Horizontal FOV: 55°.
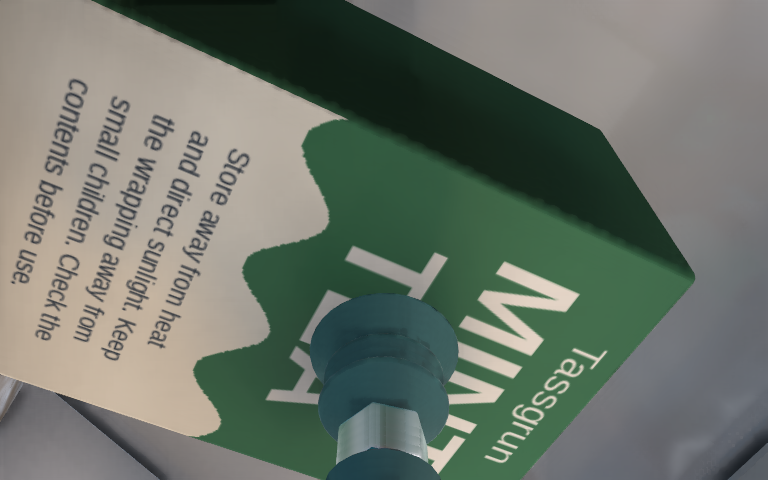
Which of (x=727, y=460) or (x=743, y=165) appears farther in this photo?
(x=727, y=460)

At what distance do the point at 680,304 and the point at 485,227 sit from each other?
0.572 feet

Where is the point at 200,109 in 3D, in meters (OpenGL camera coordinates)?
(-0.025, 0.018, -0.101)

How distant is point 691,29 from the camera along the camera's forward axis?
0.761 feet

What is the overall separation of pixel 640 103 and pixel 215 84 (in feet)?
0.600

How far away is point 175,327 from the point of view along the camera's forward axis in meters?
0.120

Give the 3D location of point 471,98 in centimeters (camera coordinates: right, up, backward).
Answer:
(1.6, 2.6, -13.6)

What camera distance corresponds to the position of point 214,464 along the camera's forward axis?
1.240ft

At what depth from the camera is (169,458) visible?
1.281 feet

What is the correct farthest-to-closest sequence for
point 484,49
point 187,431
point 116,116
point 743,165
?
1. point 484,49
2. point 743,165
3. point 187,431
4. point 116,116

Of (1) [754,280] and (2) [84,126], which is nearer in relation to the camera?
(2) [84,126]

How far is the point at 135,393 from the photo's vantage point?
128mm

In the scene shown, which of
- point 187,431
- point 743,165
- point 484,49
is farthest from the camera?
point 484,49

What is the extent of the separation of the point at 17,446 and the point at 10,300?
0.958 ft

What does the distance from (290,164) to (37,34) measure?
37mm

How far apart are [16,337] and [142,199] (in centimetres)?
3.6

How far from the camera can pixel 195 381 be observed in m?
0.126

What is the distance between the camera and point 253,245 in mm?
112

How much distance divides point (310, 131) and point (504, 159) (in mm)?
33

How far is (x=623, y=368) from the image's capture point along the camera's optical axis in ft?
0.899

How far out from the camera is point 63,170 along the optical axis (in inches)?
4.14

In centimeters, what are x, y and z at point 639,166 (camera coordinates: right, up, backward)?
(8.7, 2.5, -25.0)

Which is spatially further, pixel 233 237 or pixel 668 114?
pixel 668 114
